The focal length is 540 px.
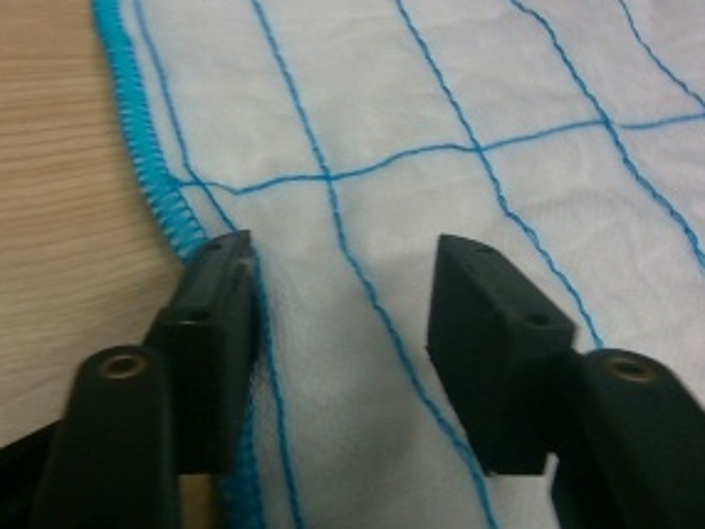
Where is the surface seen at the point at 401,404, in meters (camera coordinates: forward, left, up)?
(0.110, -0.010, -0.028)

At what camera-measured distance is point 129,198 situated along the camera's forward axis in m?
0.115

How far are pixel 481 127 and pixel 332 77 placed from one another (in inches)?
1.78

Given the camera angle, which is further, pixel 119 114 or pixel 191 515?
pixel 119 114

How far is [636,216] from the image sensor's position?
15.8cm

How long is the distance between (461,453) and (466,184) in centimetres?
7.0

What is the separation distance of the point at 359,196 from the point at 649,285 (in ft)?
0.257

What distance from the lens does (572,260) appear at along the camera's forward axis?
14.3 centimetres

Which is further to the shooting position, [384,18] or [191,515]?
[384,18]

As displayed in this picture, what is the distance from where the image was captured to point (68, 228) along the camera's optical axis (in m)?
0.107

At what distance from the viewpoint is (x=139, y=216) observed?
0.113m

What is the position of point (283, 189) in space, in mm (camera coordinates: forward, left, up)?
(128, 17, 18)

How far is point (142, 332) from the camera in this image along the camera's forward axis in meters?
0.101

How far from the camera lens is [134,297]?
0.104 metres

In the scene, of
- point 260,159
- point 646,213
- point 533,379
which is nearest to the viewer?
point 533,379

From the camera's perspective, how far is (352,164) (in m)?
0.138

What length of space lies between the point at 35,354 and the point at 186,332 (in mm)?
44

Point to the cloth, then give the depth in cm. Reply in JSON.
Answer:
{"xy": [535, 87], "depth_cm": 17.6}
